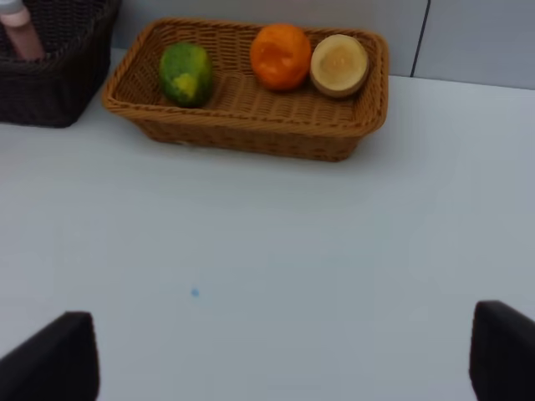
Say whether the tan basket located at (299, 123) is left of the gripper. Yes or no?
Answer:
No
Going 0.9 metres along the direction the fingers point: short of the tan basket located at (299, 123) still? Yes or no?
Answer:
No
